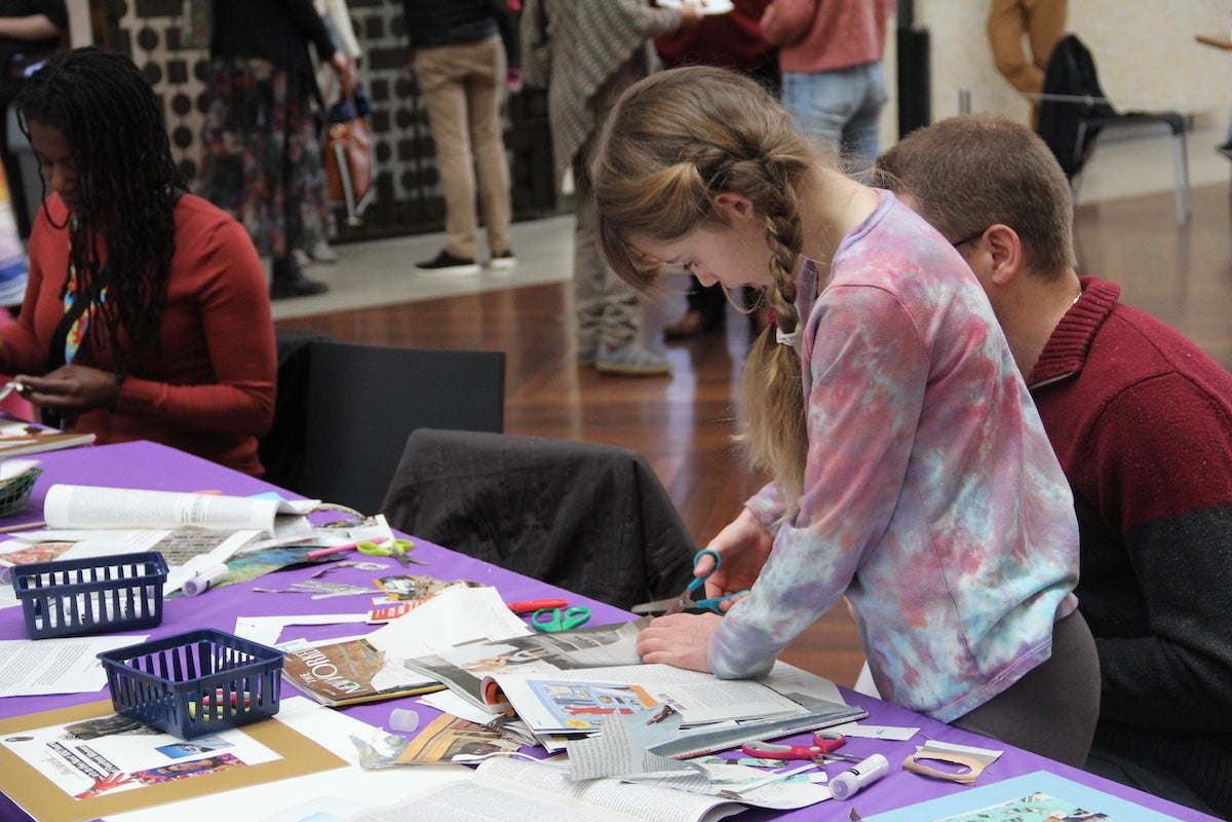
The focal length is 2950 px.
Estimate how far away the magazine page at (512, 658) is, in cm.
320.4
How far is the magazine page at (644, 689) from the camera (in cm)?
307.2
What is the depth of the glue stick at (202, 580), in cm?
347.2
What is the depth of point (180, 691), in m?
3.069
